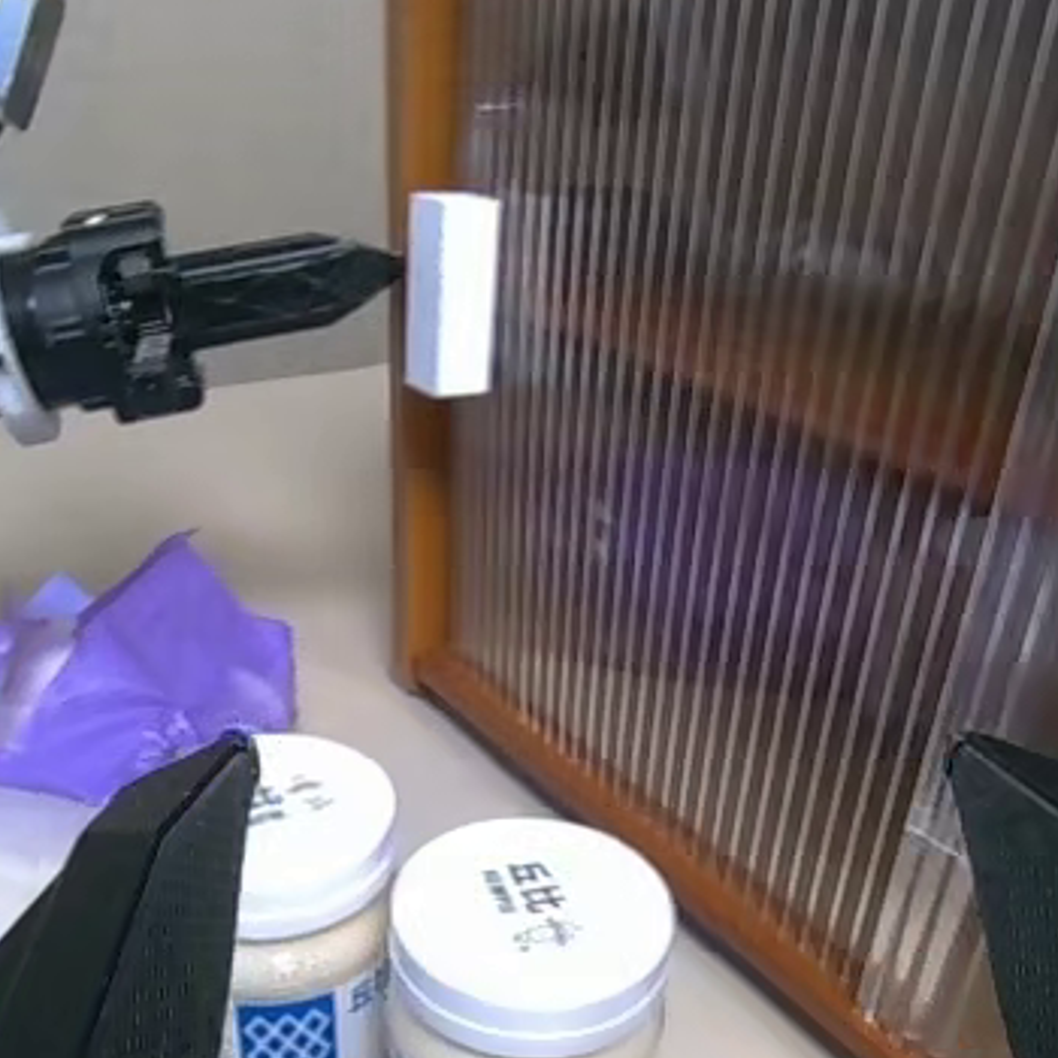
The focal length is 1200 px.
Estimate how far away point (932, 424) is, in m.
0.24
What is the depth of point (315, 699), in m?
0.43
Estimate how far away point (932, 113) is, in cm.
21.8
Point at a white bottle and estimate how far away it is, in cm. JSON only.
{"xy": [533, 935], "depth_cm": 21.9}
